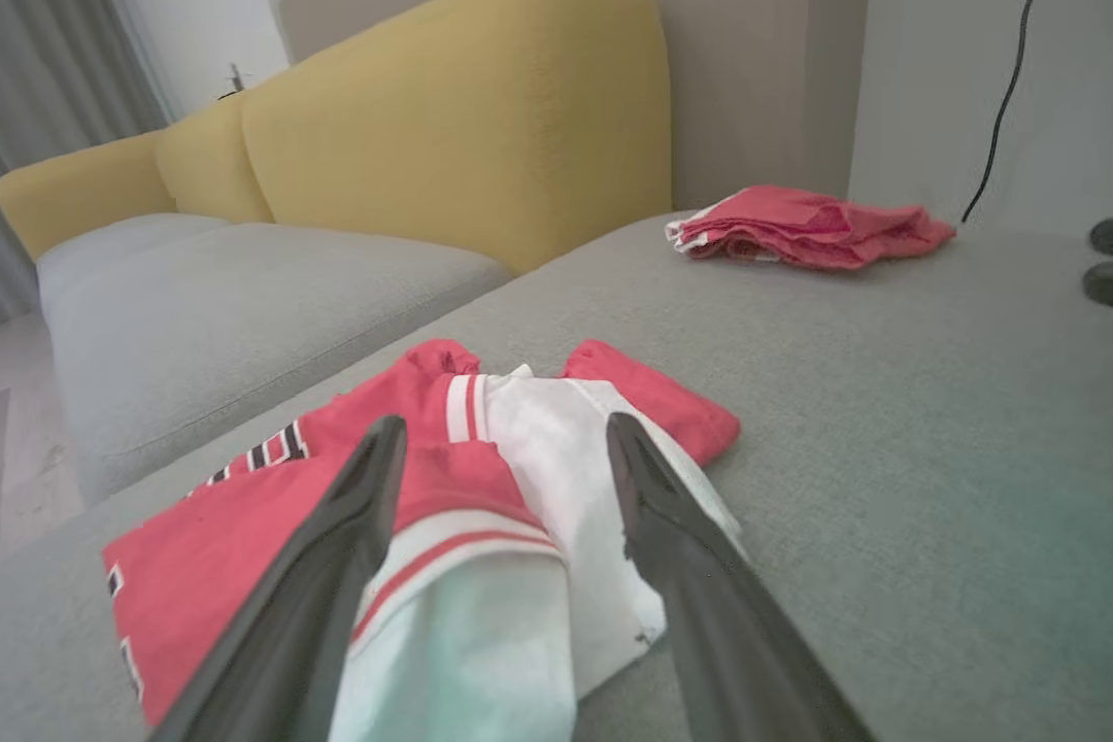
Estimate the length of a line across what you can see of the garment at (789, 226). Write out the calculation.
Actual span ≈ 19.2 cm
Edge pixels: (689, 218), (948, 240)
Apparent span = √((948 − 689)² + (240 − 218)²) = 260 px
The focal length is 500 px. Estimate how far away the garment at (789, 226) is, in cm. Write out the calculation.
Depth = focal length × actual span ÷ apparent span = 500 × 19.2 ÷ 260 = 36.9 cm
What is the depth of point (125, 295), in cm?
81.7
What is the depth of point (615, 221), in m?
0.724
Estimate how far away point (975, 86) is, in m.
0.612
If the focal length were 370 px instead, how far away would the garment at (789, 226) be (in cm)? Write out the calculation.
Depth = focal length × actual span ÷ apparent span = 370 × 19.2 ÷ 260 = 27.3 cm
